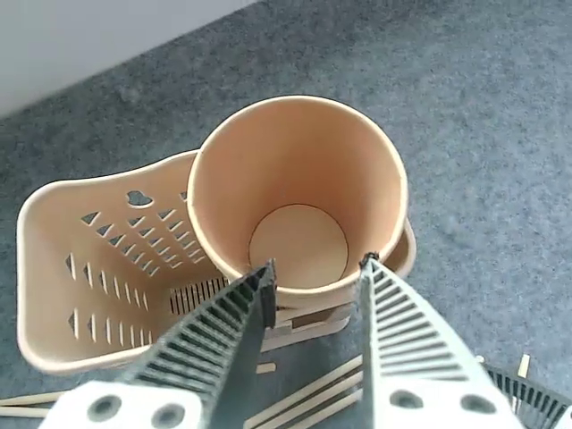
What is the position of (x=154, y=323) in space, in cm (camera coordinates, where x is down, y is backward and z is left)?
(6.7, -25.3, 8.1)

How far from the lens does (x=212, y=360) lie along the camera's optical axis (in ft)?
0.295

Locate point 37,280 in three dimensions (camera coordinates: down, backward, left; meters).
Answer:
(0.025, -0.156, 0.095)

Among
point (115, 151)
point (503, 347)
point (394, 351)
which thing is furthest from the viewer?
point (115, 151)

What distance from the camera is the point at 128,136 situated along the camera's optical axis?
0.986 feet

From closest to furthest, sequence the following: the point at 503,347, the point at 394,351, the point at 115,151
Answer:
the point at 394,351 → the point at 503,347 → the point at 115,151

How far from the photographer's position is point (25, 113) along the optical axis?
12.10 inches

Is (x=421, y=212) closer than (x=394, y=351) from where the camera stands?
No

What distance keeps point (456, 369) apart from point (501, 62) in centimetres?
30.5

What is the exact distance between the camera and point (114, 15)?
327 millimetres

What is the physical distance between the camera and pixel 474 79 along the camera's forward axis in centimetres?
30.9

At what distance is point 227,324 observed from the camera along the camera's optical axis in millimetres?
102

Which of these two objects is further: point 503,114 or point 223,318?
point 503,114

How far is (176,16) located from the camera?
326 mm

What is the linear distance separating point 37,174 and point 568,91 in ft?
1.313

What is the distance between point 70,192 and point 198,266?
0.365ft

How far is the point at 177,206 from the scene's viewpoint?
204 millimetres

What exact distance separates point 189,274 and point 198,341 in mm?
181

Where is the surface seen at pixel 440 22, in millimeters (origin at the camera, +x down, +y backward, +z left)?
(-153, -322, -123)

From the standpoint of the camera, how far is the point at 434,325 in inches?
3.65

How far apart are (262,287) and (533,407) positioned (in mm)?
132

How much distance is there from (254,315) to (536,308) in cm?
23.4

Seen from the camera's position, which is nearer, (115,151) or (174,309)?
(174,309)
